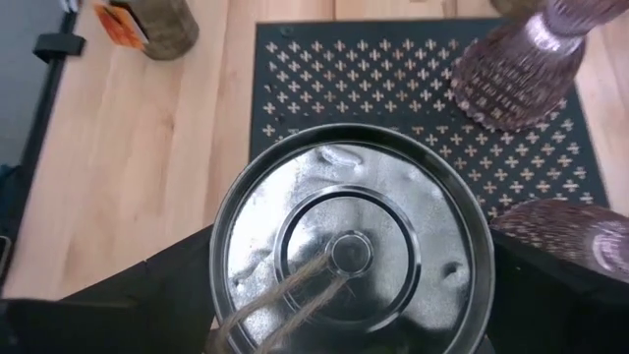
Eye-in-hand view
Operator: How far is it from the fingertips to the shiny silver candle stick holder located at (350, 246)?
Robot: 1.8 cm
